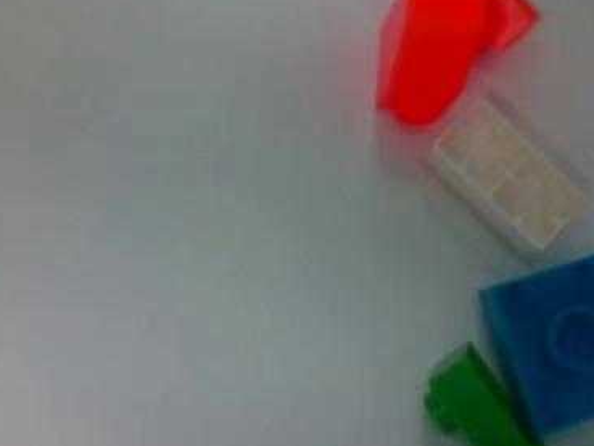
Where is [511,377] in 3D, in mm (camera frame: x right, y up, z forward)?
(44, -32, 200)

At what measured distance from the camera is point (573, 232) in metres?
0.211

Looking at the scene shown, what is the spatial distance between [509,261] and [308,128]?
52mm

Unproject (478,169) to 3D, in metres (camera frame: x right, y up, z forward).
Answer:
(0.038, 0.011, 0.201)

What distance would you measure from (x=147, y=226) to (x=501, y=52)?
0.087 m

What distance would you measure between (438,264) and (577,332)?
0.032 m

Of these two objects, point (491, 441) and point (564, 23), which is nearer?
point (491, 441)

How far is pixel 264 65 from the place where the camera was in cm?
21.1

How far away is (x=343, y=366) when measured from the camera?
0.663 feet

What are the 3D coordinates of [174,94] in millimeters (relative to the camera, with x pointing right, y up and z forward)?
(-26, 27, 208)

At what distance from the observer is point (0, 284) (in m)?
0.198

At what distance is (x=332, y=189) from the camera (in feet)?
0.682

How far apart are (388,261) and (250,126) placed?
0.135ft

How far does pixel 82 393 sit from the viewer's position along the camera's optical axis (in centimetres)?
19.6

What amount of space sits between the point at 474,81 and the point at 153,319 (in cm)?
8.6

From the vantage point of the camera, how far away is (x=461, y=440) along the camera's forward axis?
20.2 centimetres

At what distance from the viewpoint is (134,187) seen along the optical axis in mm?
204

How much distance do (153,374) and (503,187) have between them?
0.265 feet

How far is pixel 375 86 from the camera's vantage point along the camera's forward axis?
0.696 ft
